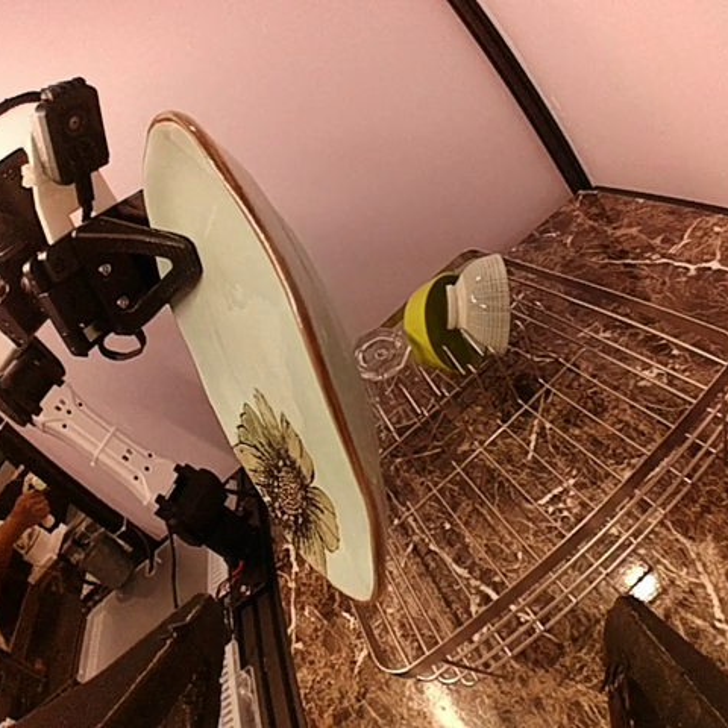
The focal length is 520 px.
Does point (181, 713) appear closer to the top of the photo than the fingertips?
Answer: No.
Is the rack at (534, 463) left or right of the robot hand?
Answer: Right, no doubt.
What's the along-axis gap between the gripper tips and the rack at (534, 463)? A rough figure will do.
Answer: I'd say 328 mm.
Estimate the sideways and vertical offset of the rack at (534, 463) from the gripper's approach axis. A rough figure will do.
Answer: It's 113 mm to the right and 202 mm down in the gripper's frame.
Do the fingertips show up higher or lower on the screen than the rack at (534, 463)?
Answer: The fingertips are lower in the image.
